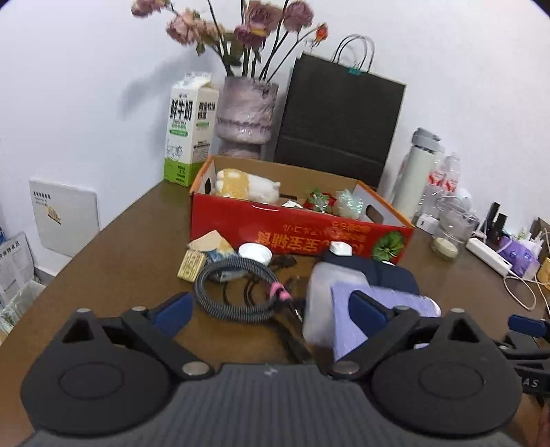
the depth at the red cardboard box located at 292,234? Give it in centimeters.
33.2
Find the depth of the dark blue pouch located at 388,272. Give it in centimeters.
30.3
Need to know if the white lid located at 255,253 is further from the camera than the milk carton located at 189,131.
no
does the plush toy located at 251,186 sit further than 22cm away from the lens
yes
